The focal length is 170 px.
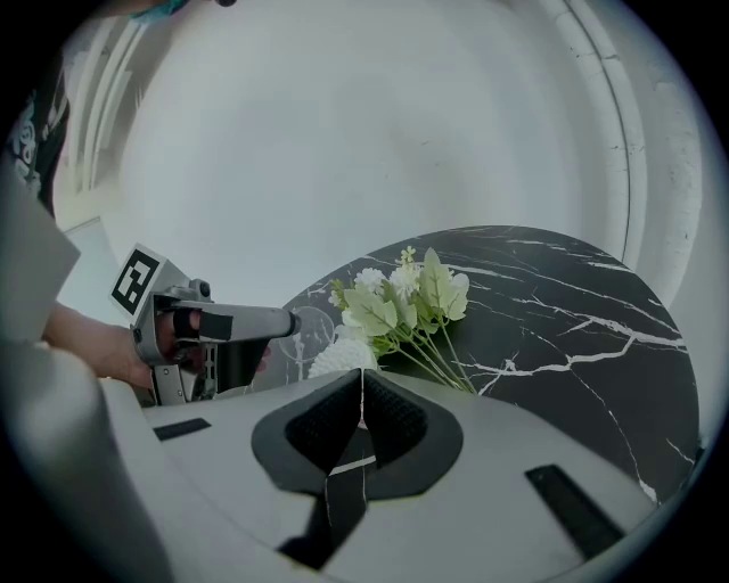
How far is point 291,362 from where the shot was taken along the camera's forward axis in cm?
26.0

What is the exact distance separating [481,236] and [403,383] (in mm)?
433

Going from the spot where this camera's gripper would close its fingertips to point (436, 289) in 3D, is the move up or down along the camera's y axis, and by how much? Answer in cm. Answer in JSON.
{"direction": "up", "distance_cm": 5.2}

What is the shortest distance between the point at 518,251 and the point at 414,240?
1.088ft

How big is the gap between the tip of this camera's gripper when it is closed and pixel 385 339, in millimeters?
84

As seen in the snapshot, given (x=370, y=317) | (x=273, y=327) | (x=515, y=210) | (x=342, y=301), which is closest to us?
(x=273, y=327)

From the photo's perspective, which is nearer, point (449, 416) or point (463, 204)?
point (449, 416)

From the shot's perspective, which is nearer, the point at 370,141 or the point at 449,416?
the point at 449,416

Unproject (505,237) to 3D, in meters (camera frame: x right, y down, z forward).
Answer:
(0.316, -0.117, 0.316)

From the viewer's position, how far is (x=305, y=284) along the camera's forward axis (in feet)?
2.364

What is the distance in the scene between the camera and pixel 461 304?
200 mm

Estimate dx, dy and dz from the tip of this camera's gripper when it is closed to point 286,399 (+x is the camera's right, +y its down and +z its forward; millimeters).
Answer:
(-29, -3, -40)

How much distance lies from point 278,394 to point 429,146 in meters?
0.655

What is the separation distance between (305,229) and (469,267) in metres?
0.564

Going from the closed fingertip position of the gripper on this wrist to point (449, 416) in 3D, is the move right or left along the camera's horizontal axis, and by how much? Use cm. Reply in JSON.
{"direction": "right", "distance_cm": 4.0}

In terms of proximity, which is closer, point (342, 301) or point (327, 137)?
point (342, 301)

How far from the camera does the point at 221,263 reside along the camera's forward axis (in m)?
0.716

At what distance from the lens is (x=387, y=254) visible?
0.534 meters

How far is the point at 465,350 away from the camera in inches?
6.41

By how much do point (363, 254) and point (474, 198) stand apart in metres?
0.433

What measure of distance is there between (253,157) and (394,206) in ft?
1.867

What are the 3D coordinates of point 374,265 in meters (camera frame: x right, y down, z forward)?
(0.028, -0.068, 0.499)

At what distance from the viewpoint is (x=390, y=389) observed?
0.080m

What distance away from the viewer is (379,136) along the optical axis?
1.434 feet

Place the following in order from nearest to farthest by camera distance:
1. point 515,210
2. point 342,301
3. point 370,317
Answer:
point 370,317 < point 342,301 < point 515,210

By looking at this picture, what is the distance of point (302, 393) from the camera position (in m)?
0.073

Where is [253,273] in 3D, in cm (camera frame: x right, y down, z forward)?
(-52.1, -7.2, 72.3)
